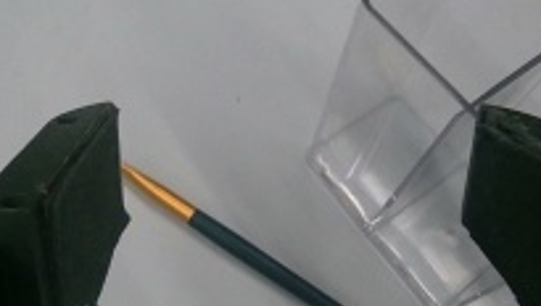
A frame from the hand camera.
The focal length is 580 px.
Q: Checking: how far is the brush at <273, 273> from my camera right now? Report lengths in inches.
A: Somewhere near 8.6 inches.
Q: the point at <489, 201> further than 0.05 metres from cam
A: Yes.
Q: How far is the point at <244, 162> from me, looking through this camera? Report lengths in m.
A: Around 0.244 metres.
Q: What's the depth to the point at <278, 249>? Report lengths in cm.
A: That's 22.9 centimetres.
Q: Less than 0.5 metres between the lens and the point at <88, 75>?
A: Yes.
